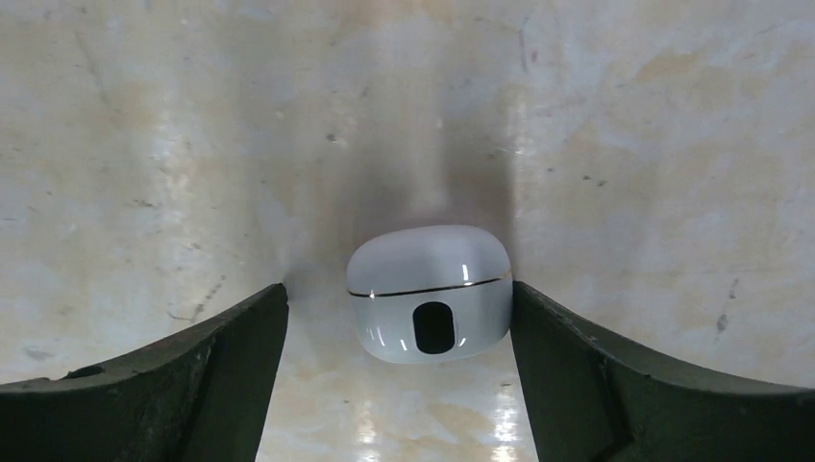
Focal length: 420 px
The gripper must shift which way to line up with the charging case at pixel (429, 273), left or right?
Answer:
Right for the charging case at pixel (429, 273).
